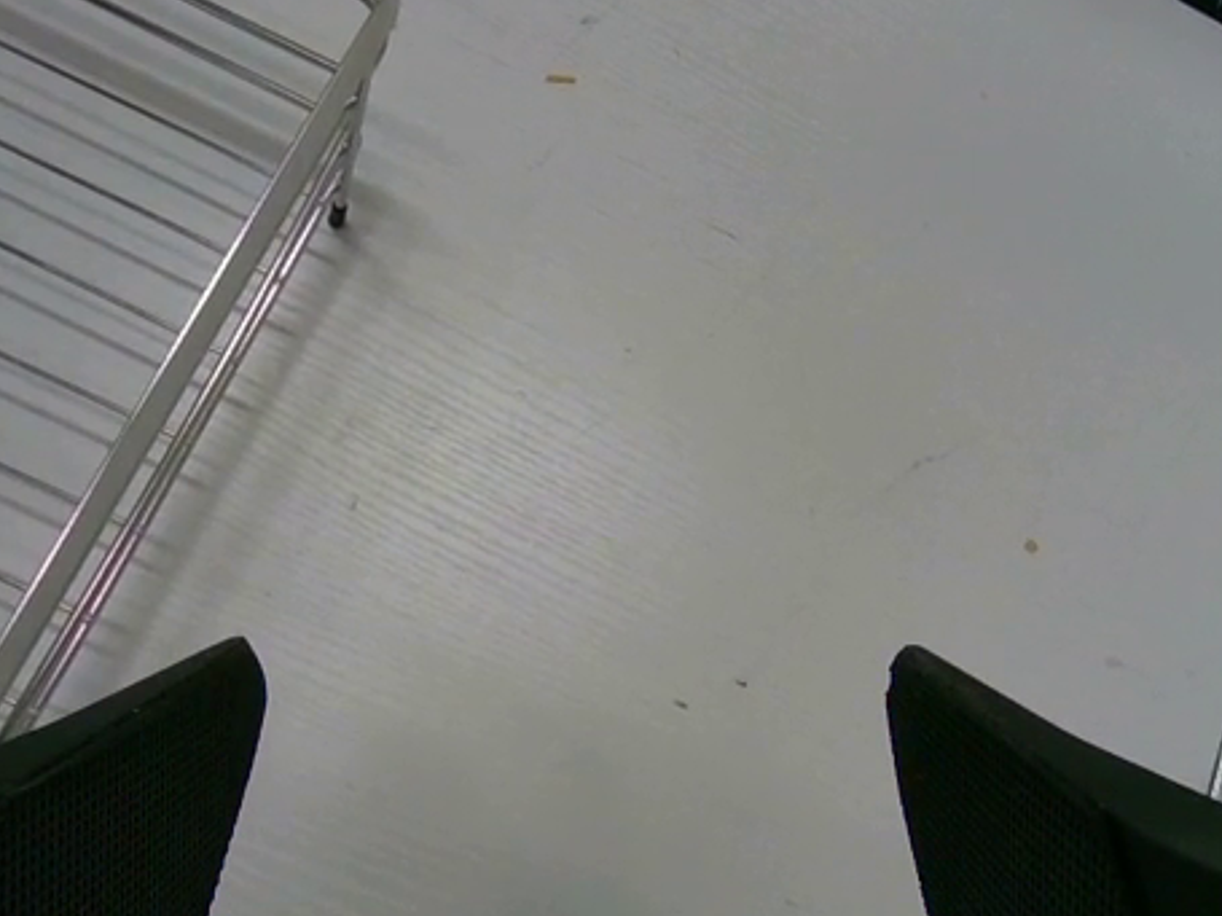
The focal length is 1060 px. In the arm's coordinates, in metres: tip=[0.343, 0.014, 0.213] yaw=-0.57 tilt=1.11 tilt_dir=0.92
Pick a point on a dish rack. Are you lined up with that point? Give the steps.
Dish rack: at (60, 119)
Going straight down, the gripper lands at: (501, 734)
Gap right in the image ≈ -0.158 m
Gap up in the image ≈ 0.203 m
Image right, in the arm's axes = (cos(yaw), sin(yaw)) = (cos(-0.57), sin(-0.57)) = (0.842, -0.540)
Image up, in the arm's axes = (-sin(yaw), cos(yaw)) = (0.540, 0.842)
Move = gap right × image right + gap up × image up = -0.158 × (0.842, -0.540) + 0.203 × (0.540, 0.842) = (-0.023, 0.256) m
Target = tip + move = (0.343, 0.014) + (-0.023, 0.256) = (0.320, 0.270) m
Length of the move = √((-0.023)² + 0.256²) = 0.257 m
Lined up (within 0.02 m)? 0.257 ≥ 0.02, so no
